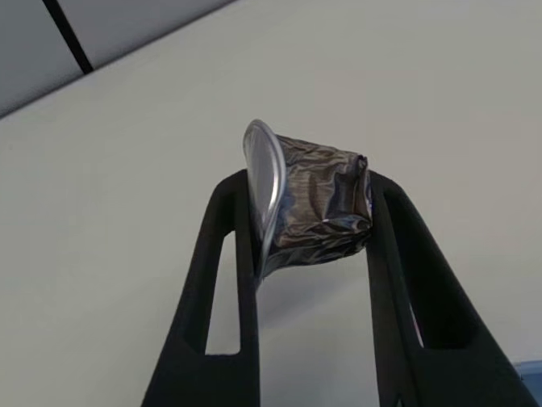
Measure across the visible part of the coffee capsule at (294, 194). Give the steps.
Real size ≈ 2.5 cm
Opposite edges: (250, 200), (368, 184)
Size in the image = sqrt((368 - 250)^2 + (200 - 184)^2) = 119 px
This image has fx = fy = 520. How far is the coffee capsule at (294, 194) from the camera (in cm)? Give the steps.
Depth = focal length * real size / size in the image = 520 * 2.5 / 119 = 10.9 cm
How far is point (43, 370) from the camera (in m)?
0.161
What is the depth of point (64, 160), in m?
0.186
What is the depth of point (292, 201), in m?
0.107
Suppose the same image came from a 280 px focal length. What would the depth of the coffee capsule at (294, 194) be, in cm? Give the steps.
Depth = focal length * real size / size in the image = 280 * 2.5 / 119 = 5.9 cm
